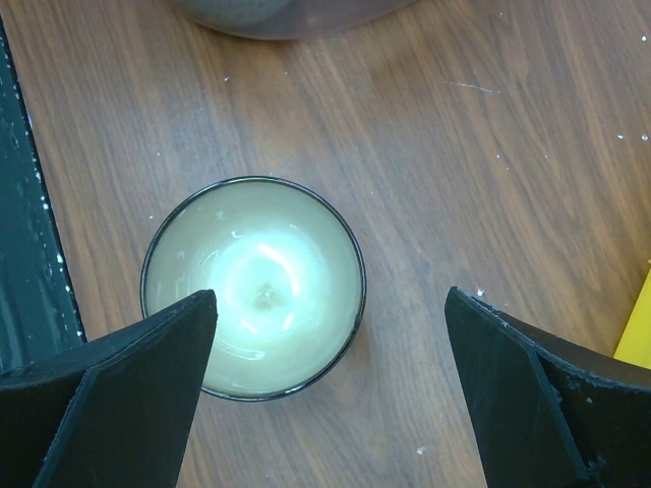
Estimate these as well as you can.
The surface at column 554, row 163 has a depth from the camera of 30 cm.
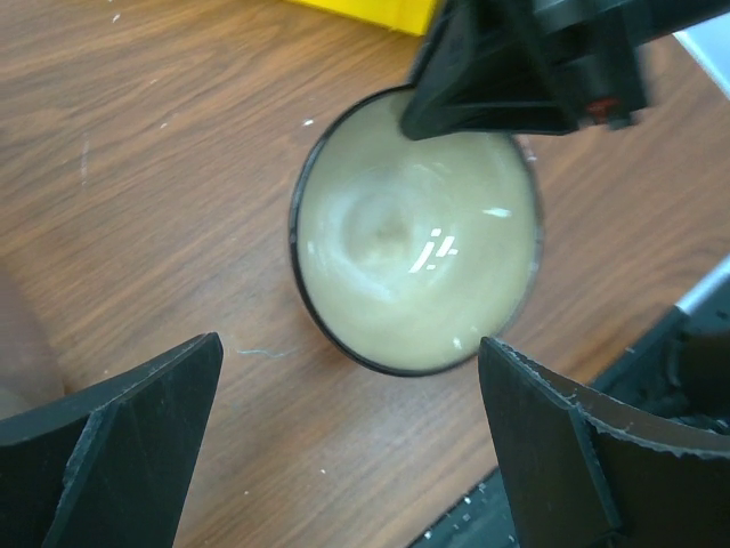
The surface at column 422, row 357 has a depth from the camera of 21 cm.
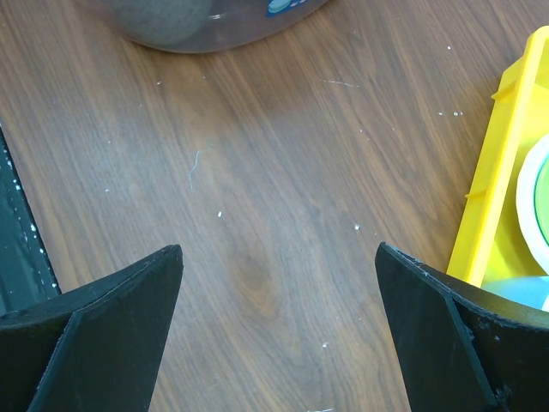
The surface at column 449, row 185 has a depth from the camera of 37 cm.
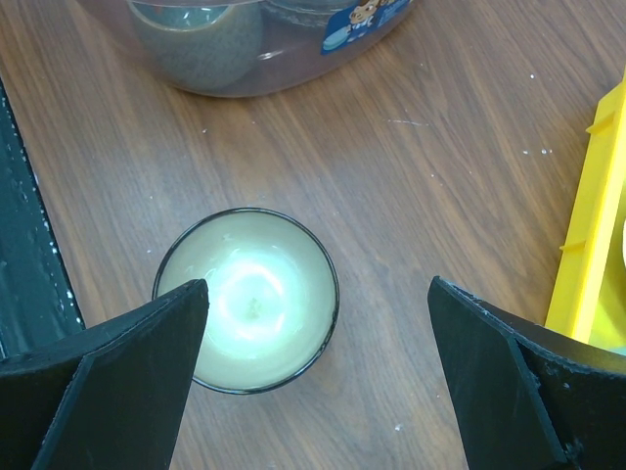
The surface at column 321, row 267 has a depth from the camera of 29 cm.
